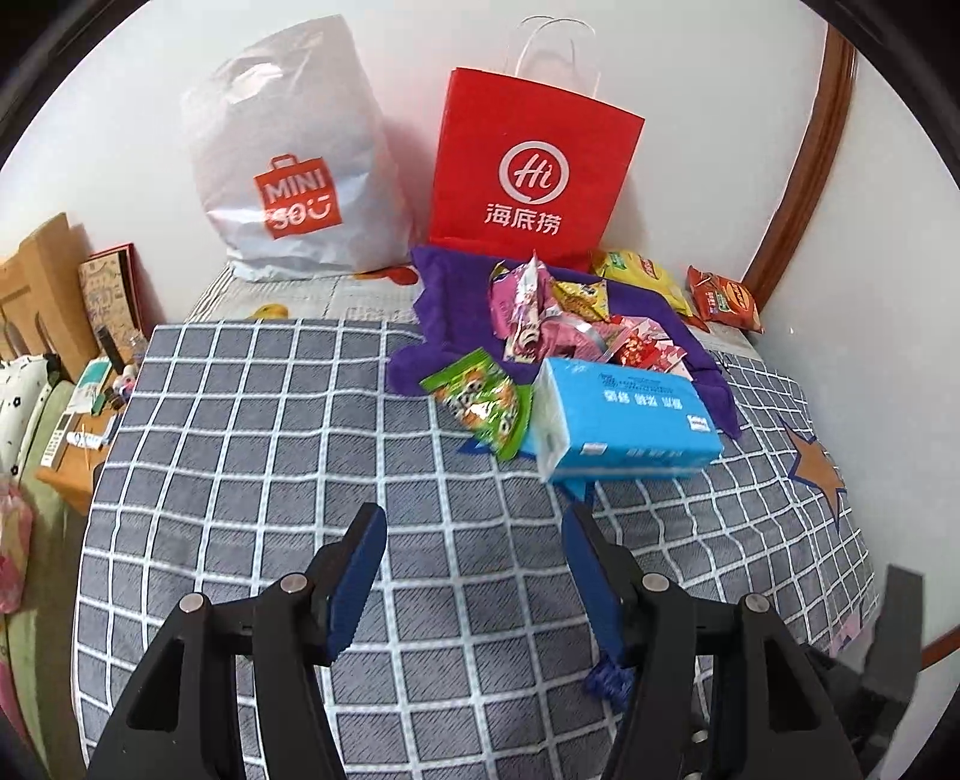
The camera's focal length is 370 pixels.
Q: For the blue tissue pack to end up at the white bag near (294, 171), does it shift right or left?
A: Left.
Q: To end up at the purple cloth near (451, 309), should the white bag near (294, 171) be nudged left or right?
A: Right.
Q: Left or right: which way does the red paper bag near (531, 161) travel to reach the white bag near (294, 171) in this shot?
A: Left.
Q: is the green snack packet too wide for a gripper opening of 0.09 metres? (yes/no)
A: No.
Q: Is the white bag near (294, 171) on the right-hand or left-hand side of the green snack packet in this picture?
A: Left.
